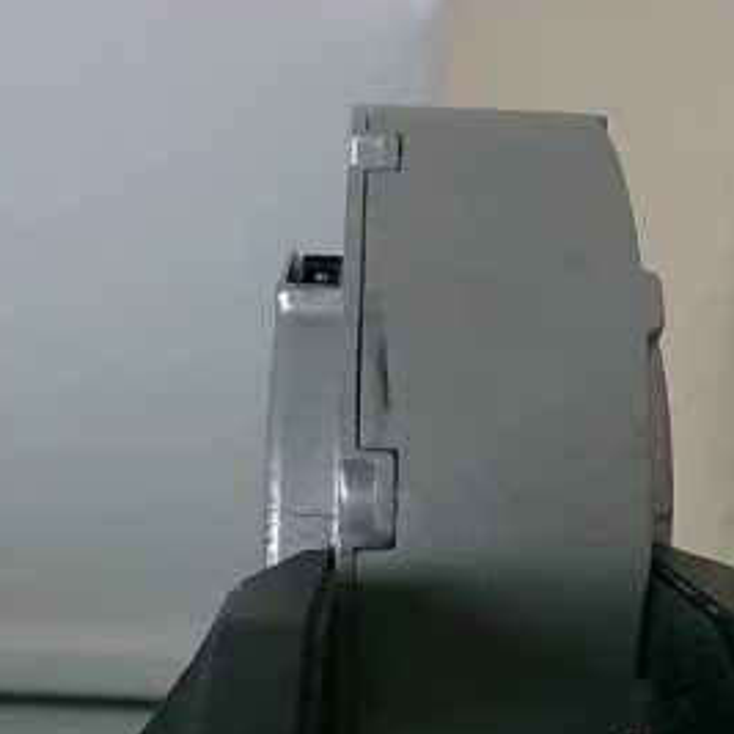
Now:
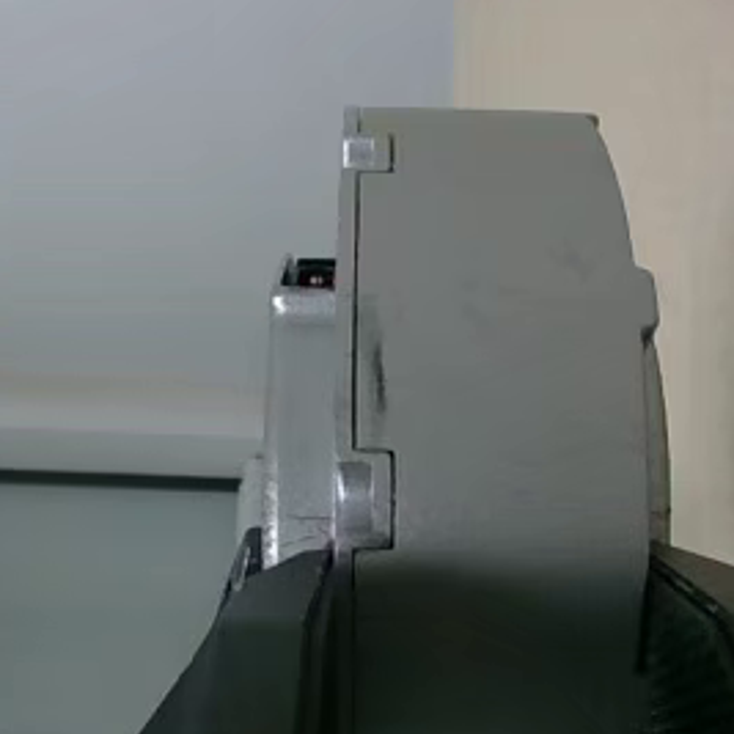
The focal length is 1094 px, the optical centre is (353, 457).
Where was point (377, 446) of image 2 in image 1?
moved
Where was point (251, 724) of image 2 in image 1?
on the gripper
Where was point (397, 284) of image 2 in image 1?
moved
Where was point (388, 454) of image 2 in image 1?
moved
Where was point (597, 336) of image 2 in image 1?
moved
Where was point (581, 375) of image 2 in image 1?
moved
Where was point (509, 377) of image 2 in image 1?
moved
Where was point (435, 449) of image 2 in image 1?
moved
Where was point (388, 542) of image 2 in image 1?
moved
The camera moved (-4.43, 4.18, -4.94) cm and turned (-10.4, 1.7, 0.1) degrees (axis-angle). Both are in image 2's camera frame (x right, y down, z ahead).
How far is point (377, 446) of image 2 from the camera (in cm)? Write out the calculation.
In image 1: it moved, so can't triangulate
Depth ≈ 9.0 cm
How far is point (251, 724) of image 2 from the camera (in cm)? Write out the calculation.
In image 1: it moves with the camera, so can't triangulate
Depth ≈ 6.9 cm
